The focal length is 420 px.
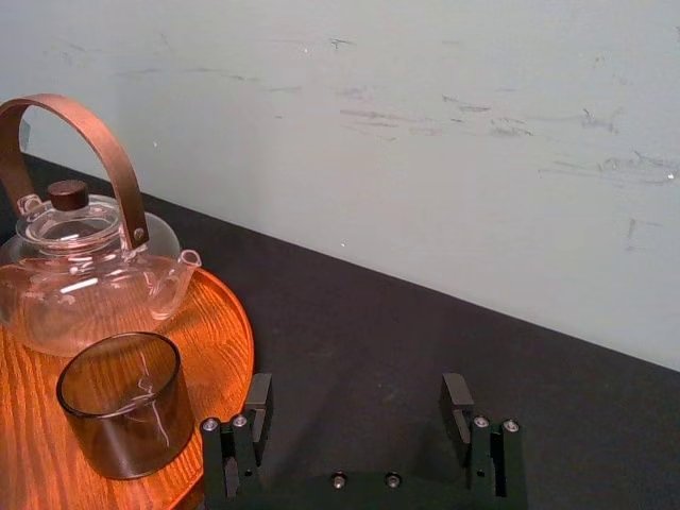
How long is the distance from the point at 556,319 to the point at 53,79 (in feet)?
2.38

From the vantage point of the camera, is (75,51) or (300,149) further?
(75,51)

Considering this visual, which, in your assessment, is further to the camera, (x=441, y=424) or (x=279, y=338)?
(x=279, y=338)

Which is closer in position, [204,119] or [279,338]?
[279,338]

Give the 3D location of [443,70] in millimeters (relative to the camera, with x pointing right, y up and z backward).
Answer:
(84, 158, -344)

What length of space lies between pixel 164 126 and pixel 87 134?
11.29 inches

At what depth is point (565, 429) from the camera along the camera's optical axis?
29.5 cm

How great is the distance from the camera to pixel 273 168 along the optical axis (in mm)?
472

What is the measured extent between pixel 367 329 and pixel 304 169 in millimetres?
190

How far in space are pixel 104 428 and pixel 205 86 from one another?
0.38m

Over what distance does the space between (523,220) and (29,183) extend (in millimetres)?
419

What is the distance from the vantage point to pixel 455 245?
0.41 meters

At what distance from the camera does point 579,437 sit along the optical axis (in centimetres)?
29.0

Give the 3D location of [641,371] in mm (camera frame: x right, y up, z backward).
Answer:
(252, -93, -349)

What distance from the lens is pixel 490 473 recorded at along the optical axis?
140 millimetres

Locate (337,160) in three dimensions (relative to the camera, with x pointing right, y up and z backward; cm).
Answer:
(-0.5, 10.3, -43.0)

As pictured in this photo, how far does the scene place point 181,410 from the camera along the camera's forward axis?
0.830 ft

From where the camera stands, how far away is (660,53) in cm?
27.7

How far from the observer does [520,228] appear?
1.225 ft

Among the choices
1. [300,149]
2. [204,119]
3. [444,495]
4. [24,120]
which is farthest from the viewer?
[24,120]

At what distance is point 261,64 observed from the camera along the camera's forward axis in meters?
0.42

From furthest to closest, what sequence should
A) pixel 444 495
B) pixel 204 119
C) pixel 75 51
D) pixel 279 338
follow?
1. pixel 75 51
2. pixel 204 119
3. pixel 279 338
4. pixel 444 495

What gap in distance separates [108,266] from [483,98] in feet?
1.05
